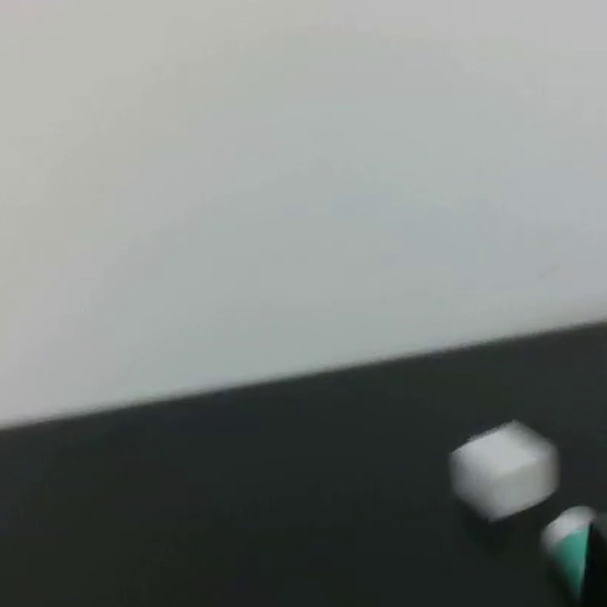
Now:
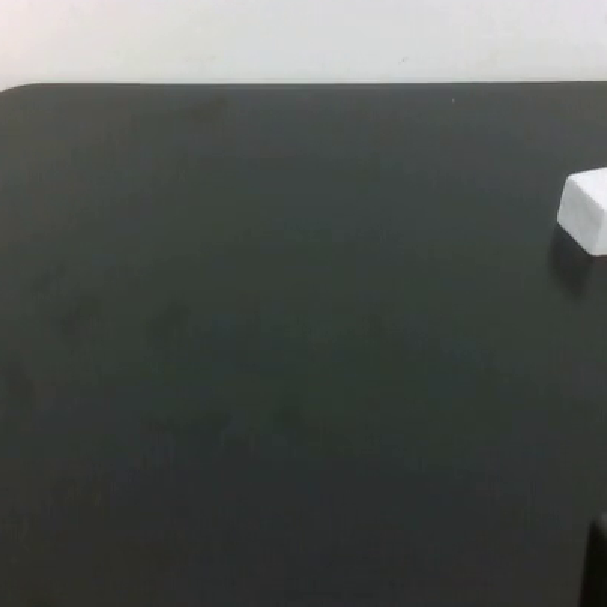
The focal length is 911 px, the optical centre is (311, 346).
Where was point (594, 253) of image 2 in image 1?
[494, 518]
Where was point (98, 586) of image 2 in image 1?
out of view
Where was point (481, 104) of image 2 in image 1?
[378, 381]
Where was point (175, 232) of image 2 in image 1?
[104, 563]
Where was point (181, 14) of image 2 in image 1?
[94, 348]
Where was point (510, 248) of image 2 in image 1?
[420, 524]
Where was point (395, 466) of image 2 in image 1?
out of view
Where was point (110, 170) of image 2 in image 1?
[39, 508]
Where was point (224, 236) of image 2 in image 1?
[152, 559]
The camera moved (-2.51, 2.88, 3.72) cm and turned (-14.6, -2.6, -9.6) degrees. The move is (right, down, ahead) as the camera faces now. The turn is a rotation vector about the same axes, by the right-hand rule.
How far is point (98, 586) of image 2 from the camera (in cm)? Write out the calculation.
Same point in image 1: out of view, so can't triangulate
Estimated depth ≈ 29.2 cm
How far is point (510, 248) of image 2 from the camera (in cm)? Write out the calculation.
Same point in image 1: (420, 524)
Lens distortion: small
Corrected for the turn = (420, 524) rotated by (14.6, 2.6, 9.6) degrees = (448, 310)
Shift in x = 448 − 510 = -62 px
Pixels from centre = 448 − 311 = 137 px
Depth = (focal length × move right − pixels from centre × move ahead) / shift = (911 × (-2.51) − 137 × 3.72) / (-62) = (-2286.61 − 509.64) / (-62) = -2796.25 / (-62) = 45.1 cm
